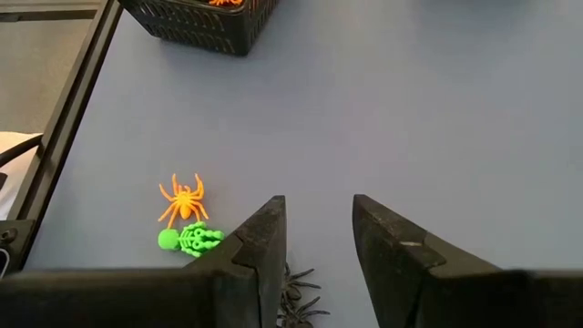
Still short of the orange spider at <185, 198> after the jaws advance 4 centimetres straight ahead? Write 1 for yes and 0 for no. 1
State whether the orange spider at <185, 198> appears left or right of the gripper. left
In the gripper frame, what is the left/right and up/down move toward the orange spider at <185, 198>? 7.2 centimetres to the left, 2.5 centimetres down
